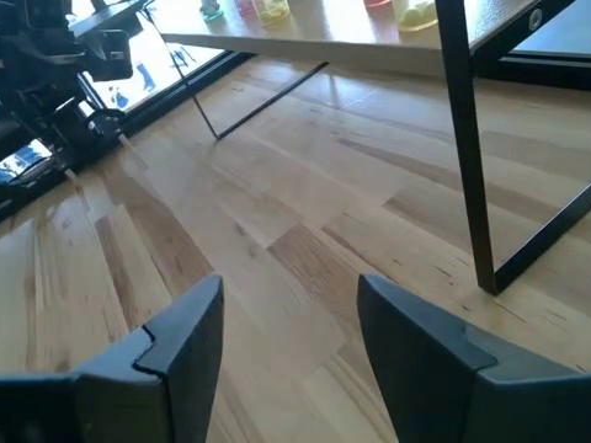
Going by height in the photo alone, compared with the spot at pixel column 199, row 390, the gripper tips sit higher.
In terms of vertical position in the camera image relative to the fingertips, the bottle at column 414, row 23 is further up.
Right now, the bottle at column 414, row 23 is 5.4in from the gripper tips.
